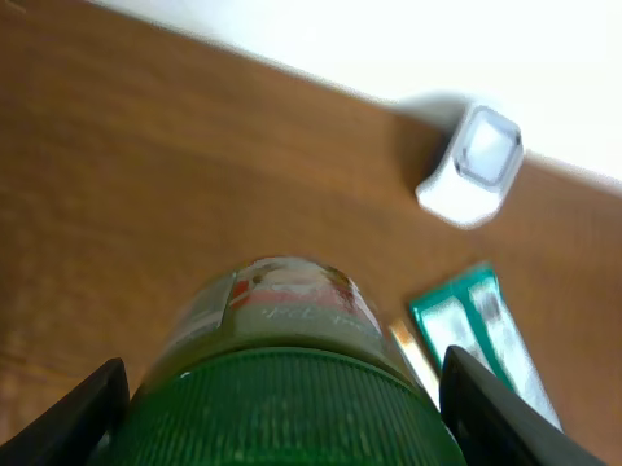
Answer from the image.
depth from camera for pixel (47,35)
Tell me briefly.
It's 45.3 centimetres away.
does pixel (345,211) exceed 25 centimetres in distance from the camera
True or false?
True.
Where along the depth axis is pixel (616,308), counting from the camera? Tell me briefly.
Somewhere near 66.5 centimetres.
